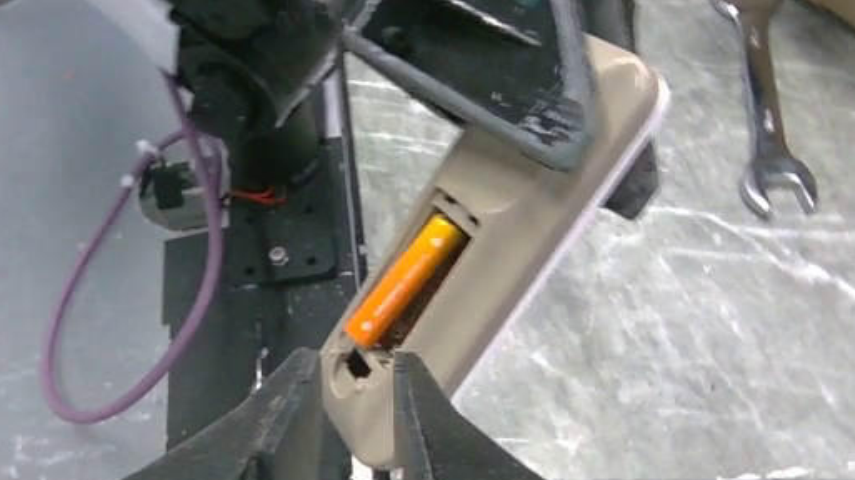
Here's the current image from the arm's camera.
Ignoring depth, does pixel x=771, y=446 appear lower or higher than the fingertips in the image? lower
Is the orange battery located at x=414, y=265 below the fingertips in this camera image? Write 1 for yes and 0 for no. 0
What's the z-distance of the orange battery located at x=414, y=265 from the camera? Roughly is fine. 20 cm
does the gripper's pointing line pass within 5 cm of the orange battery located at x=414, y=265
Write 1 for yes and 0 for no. 1
